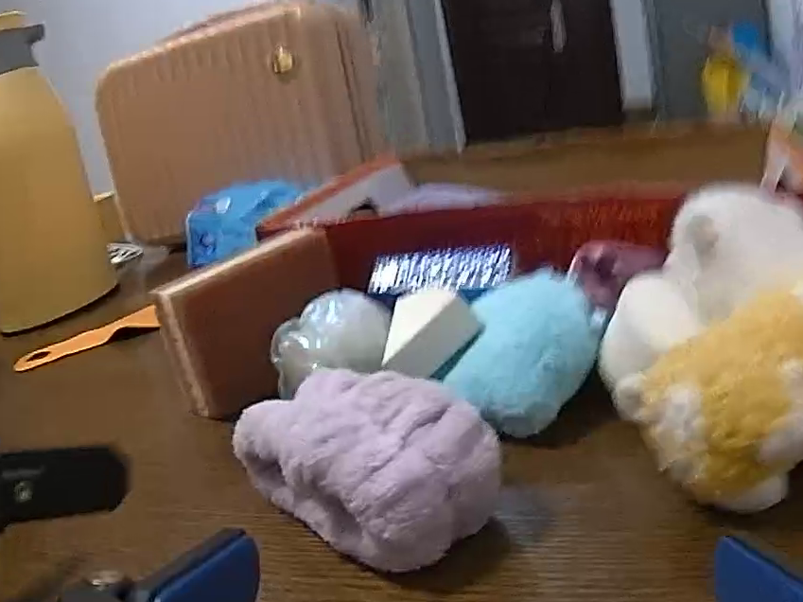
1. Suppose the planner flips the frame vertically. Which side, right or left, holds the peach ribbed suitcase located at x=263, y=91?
left
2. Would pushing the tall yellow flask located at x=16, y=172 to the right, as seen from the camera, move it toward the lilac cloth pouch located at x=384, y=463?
yes
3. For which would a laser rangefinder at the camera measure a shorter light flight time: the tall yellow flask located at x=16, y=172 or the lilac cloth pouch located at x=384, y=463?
the lilac cloth pouch
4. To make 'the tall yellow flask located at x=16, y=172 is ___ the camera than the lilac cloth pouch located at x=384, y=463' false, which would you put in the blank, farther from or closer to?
closer to
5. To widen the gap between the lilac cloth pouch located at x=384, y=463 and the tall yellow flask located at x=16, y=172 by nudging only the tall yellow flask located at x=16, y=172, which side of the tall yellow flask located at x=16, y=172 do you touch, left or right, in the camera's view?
right
